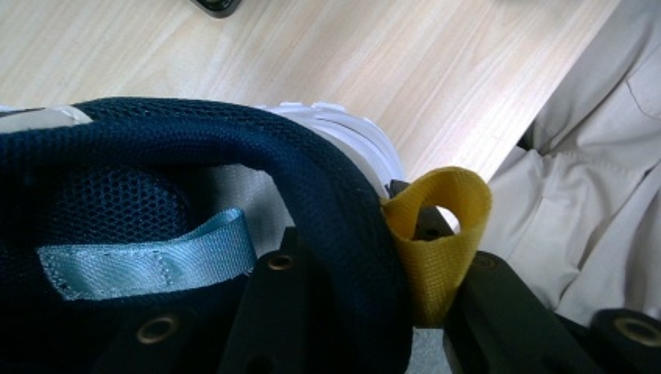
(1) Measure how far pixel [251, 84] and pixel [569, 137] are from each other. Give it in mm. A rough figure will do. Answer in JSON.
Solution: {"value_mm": 390}
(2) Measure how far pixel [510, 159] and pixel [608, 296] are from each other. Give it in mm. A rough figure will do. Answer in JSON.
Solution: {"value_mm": 182}
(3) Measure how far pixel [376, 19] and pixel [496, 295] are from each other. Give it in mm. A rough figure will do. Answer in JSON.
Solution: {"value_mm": 239}
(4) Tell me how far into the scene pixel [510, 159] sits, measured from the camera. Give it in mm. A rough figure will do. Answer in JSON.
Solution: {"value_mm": 414}
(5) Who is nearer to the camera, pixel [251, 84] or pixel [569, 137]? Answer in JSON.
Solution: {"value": "pixel [251, 84]"}
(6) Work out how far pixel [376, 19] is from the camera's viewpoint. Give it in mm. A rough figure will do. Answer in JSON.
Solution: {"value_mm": 253}
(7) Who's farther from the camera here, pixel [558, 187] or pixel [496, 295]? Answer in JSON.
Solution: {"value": "pixel [558, 187]"}
